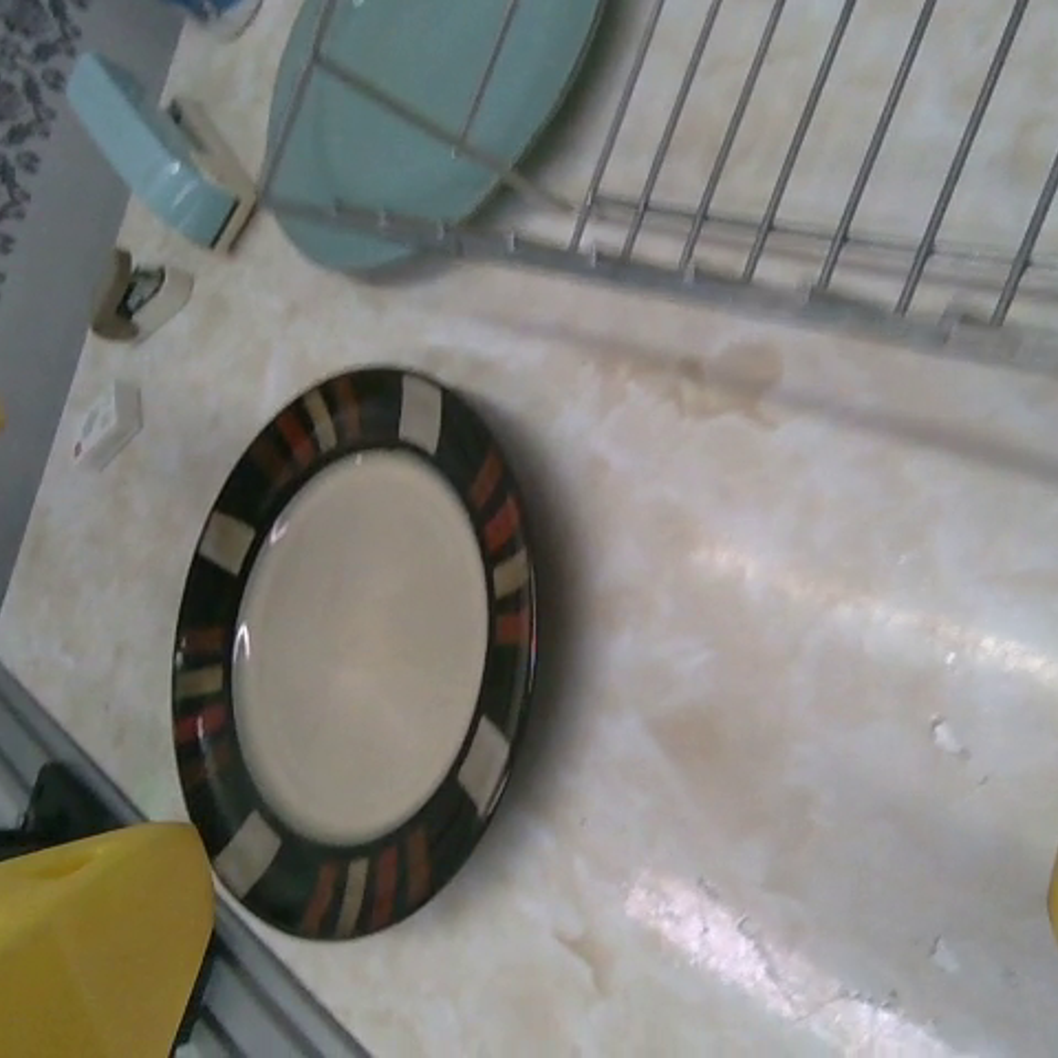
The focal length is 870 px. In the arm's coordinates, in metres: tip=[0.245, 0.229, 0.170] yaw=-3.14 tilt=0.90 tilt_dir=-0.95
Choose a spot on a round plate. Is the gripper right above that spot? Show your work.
Round plate: pixel (358, 629)
Spot straight below the gripper: (995, 798)
Gap right in the picture ≈ -0.244 m
Gap up in the picture ≈ 0.061 m
Picture right, in the arm's axes = (cos(yaw), sin(yaw)) = (cos(-3.14), sin(-3.14)) = (-1.000, -0.002)
Picture up, in the arm's axes = (-sin(yaw), cos(yaw)) = (0.002, -1.000)
Move = gap right × picture right + gap up × picture up = -0.244 × (-1.000, -0.002) + 0.061 × (0.002, -1.000) = (0.244, -0.061) m
Target = tip + move = (0.245, 0.229) + (0.244, -0.061) = (0.489, 0.168) m
Distance to move = √(0.244² + (-0.061)²) = 0.252 m
Lined up (within 0.02 m)? 0.252 ≥ 0.02, so no
